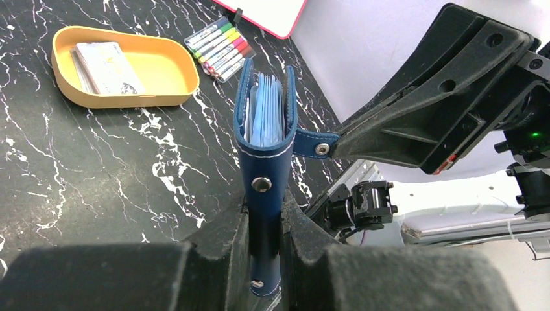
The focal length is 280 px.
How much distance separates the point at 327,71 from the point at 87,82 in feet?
1.972

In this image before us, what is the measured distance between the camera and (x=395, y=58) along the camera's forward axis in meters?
0.676

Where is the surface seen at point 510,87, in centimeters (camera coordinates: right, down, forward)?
(15.0, -4.4, 17.2)

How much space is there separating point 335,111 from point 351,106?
4.4 centimetres

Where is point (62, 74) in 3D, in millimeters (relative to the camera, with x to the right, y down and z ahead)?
(-242, -97, 323)

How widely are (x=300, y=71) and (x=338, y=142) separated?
2.014ft

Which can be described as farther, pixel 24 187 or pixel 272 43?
pixel 272 43

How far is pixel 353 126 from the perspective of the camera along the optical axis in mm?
180

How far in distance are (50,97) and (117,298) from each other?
1.344 ft

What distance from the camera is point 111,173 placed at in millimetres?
363

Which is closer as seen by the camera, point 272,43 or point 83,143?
point 83,143

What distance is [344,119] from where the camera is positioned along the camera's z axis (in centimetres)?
80.5

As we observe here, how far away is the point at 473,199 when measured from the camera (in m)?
0.465

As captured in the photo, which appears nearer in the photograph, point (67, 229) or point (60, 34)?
point (67, 229)

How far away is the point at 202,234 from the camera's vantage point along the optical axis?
0.086 meters

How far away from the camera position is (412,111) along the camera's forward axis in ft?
0.601

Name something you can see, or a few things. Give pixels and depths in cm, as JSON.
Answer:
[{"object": "credit cards", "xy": [107, 66], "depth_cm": 38.1}, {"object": "orange tray", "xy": [155, 97], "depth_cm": 40.0}, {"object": "case", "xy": [264, 149], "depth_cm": 8.8}]

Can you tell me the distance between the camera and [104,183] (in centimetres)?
35.4
